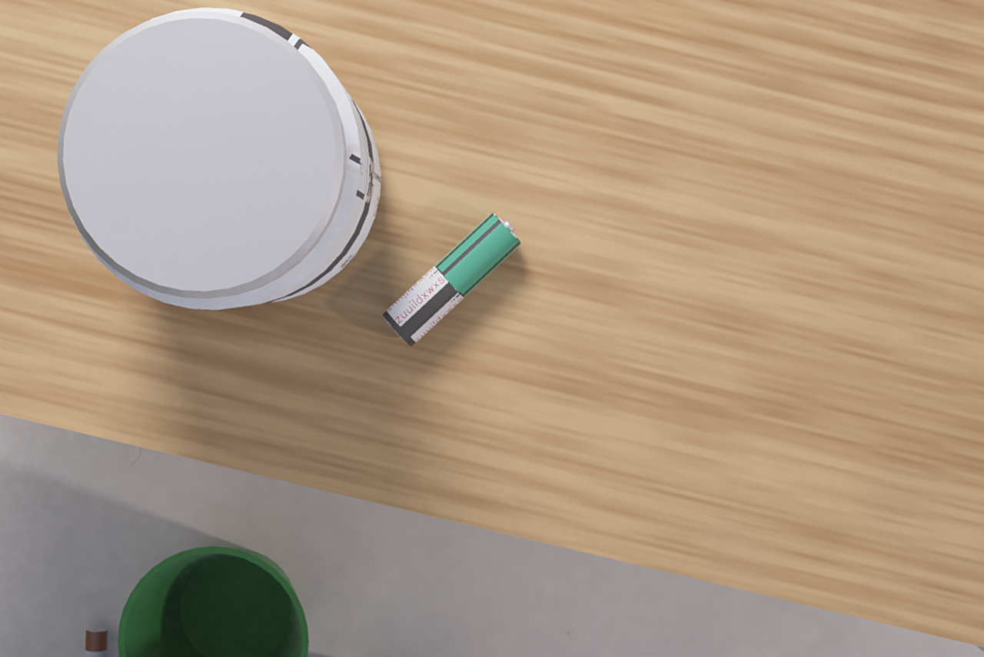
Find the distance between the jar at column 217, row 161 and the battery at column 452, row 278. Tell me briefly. Best guess: 14.0 centimetres.
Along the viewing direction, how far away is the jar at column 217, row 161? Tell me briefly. The jar at column 217, row 161 sits about 51.1 centimetres away.
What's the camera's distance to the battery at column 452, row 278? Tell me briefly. I'd estimate 63.5 centimetres.
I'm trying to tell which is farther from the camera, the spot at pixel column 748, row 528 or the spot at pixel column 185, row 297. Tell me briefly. It's the spot at pixel column 748, row 528.
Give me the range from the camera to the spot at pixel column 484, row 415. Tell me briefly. 65.0 centimetres.
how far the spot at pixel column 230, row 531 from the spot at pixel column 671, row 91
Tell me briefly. Straight line: 40.5 centimetres.
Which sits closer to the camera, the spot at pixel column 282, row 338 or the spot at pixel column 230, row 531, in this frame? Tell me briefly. That's the spot at pixel column 282, row 338.
